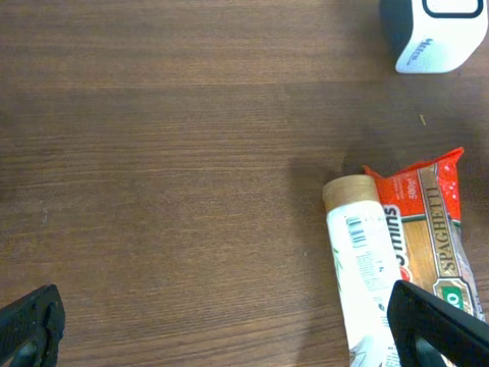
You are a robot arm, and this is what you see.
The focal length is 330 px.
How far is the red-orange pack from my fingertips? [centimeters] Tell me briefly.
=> Around 26 centimeters to the red-orange pack.
